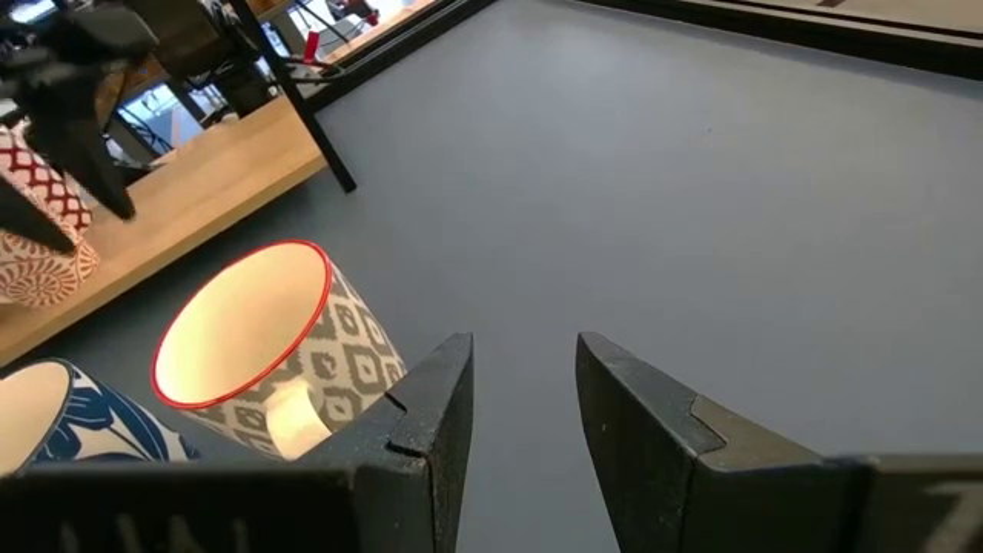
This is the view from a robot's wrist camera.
**Question:** Q: in the end effector's frame, how should the end effector translate to align with the blue-flowered mug located at (69, 420) in centimeters?
**Answer:** Left: 20 centimeters, down: 8 centimeters

**Question:** how far is the patterned mug located at (234, 363) off the gripper centerline, left or right in centimeters?
**Answer:** Left: 12 centimeters

**Question:** How much distance separates the camera from the patterned mug located at (234, 363) in centimeters?
**Answer:** About 21 centimeters

**Question:** How far to go forward till I'm level with the blue-flowered mug located at (69, 420) in centimeters?
**Answer:** About 9 centimeters

